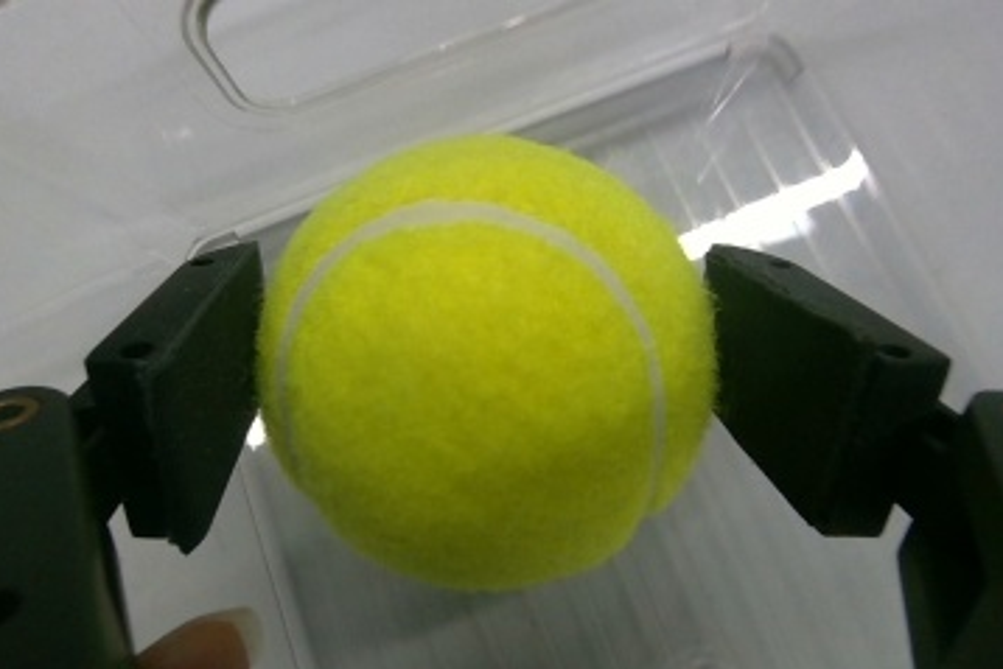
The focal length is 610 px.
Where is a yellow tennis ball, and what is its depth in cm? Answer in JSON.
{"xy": [480, 365], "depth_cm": 7.4}
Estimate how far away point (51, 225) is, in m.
0.15
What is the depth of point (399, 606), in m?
0.12
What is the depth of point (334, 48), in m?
0.14
